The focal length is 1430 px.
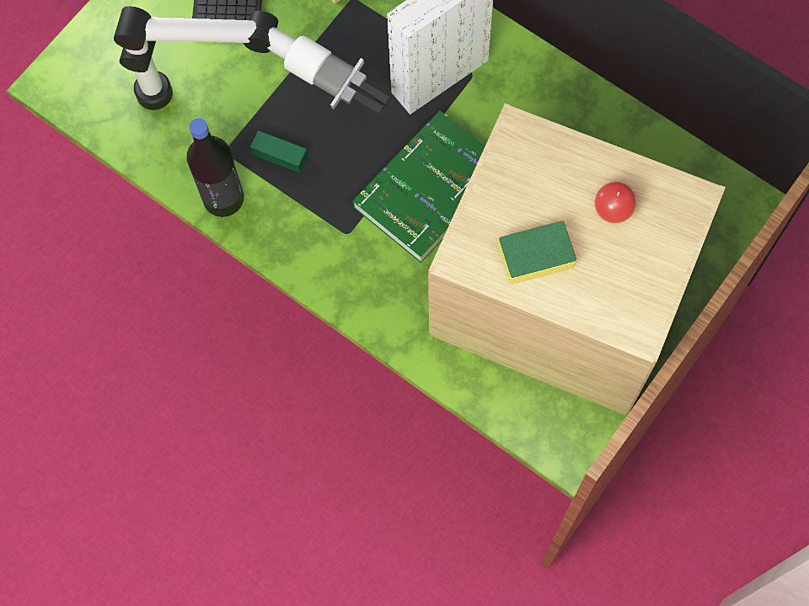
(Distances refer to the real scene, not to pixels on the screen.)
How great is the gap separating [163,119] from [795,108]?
1.163 m

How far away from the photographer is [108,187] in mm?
3419

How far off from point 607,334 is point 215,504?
4.218ft

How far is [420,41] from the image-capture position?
2442 millimetres

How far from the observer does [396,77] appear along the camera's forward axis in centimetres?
259.5

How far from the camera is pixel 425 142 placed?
2619 millimetres

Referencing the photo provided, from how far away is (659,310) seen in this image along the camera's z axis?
7.219 ft

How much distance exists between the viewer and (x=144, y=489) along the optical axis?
3.183 meters

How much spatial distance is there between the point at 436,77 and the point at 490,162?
381mm

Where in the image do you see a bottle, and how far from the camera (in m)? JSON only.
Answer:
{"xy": [214, 171], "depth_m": 2.433}

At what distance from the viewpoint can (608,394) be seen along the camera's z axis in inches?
95.04

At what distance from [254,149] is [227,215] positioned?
13.2 centimetres

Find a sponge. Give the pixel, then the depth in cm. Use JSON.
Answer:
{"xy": [537, 252], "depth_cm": 219.3}

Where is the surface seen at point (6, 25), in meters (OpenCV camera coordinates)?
(-0.994, -0.693, 3.565)

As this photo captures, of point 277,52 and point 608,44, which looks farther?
point 608,44

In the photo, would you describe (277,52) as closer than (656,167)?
No

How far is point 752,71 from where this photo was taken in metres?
2.569

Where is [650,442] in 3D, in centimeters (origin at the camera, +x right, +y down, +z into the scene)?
(55.0, 31.2, 319.8)

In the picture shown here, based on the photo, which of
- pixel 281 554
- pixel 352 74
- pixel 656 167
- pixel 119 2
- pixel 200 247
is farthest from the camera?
pixel 200 247
